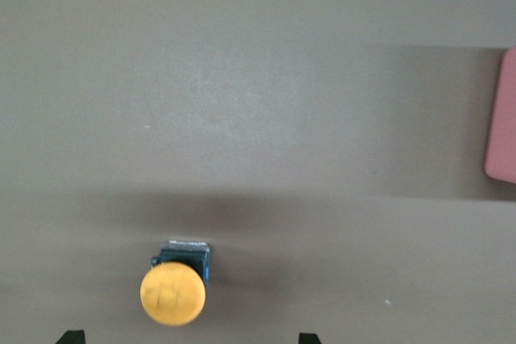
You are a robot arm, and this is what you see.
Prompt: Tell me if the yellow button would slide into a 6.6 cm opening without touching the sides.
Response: yes

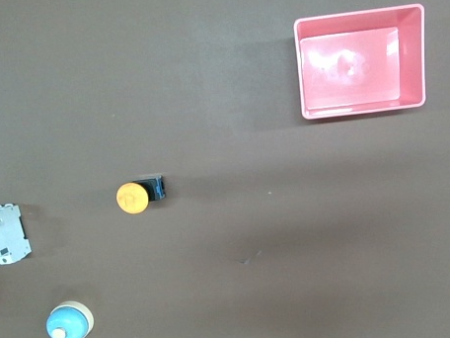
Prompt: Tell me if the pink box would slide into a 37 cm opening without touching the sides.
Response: yes

